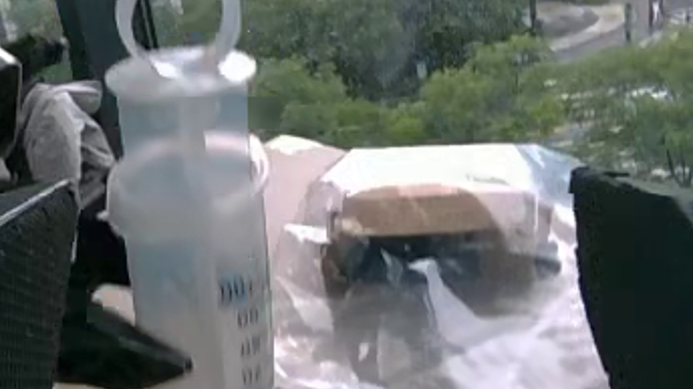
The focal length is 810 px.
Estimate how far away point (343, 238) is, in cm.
53.5
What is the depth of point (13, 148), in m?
0.28
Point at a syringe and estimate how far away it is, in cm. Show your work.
Location: (188, 182)
Opposite edges: (130, 261), (266, 255)
Size in pixels = √((266 - 130)² + (261 - 255)²) = 136 px
True size ≈ 4.1 cm
Distance = focal length · true size / size in pixels = 810 · 4.1 / 136 = 24.4 cm
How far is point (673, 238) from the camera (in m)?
0.08
